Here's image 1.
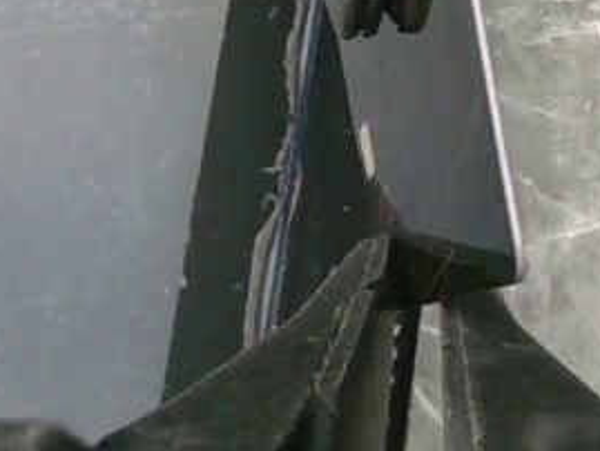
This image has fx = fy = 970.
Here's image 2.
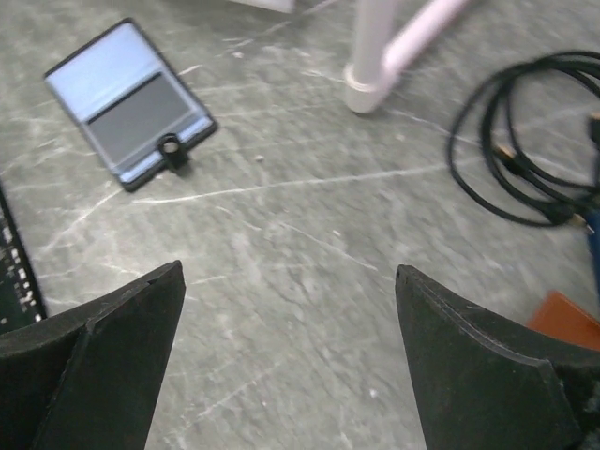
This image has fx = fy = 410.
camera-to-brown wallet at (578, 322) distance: 31 cm
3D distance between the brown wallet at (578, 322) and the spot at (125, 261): 38 cm
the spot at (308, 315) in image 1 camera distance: 11 cm
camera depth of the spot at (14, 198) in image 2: 37 cm
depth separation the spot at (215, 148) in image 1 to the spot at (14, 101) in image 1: 13 cm
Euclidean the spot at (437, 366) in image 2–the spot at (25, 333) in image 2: 9 cm
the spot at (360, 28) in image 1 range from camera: 13 cm
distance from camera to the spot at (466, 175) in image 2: 36 cm
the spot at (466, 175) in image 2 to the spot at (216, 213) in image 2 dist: 23 cm
